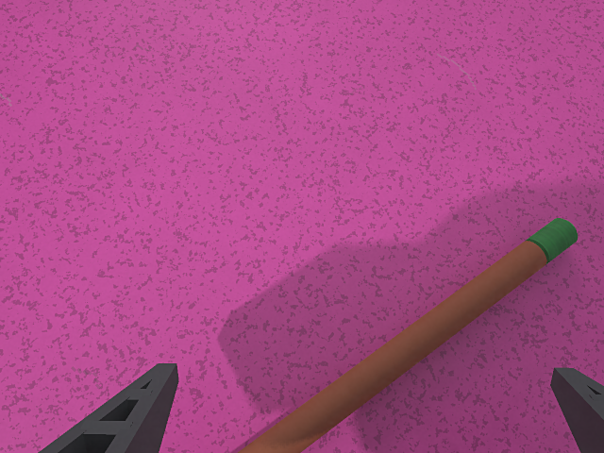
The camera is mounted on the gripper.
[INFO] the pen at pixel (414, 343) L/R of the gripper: right
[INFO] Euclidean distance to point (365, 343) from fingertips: 2.0 cm
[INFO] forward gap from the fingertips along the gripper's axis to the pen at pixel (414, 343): 1.3 cm
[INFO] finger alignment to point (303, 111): left: 1.5 cm / up: 4.6 cm
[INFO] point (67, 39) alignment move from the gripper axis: left: 8.9 cm / up: 6.6 cm
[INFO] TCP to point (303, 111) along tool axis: 6.6 cm
